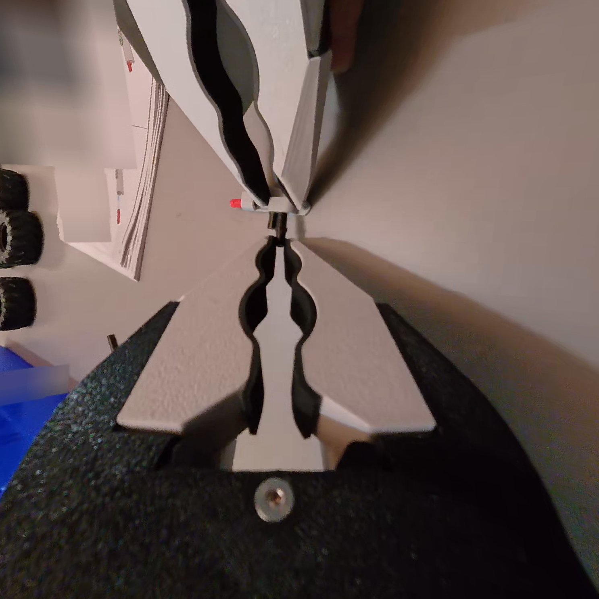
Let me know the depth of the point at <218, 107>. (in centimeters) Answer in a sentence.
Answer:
It's roughly 11.8 cm from the lens.
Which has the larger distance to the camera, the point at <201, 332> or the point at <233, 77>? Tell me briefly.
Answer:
Farther: the point at <233, 77>
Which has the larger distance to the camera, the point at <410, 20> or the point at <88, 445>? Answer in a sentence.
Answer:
That's the point at <410, 20>.
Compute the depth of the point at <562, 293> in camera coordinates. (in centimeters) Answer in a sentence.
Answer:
The depth is 11.2 cm.
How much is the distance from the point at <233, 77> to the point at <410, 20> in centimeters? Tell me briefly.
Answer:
Roughly 7.4 cm in a straight line.
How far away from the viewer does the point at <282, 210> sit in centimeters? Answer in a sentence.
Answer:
I'd say 15.3 cm.
